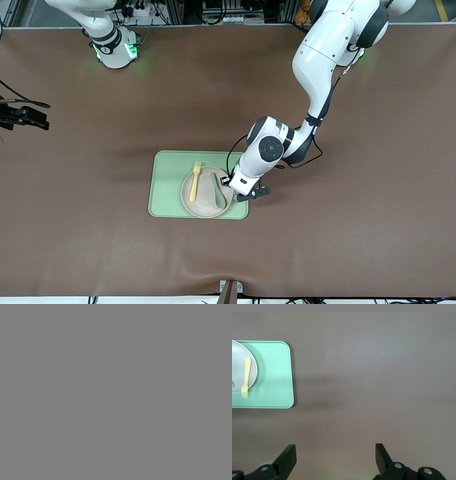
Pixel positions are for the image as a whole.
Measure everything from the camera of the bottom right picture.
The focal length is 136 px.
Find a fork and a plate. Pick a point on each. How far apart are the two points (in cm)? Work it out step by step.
Fork: at (246, 376), depth: about 53.4 cm
Plate: at (237, 357), depth: about 52.1 cm
Difference in the image plane: about 7.7 cm
Depth difference = 53.4 - 52.1 = 1.3 cm
Straight-line distance = sqrt(difference in the image plane^2 + depth difference^2) = sqrt(7.7^2 + 1.3^2) = 7.8 cm
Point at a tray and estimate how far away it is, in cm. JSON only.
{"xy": [274, 375], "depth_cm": 53.9}
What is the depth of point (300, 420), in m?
0.59
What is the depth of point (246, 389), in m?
0.53
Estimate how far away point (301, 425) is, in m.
0.59
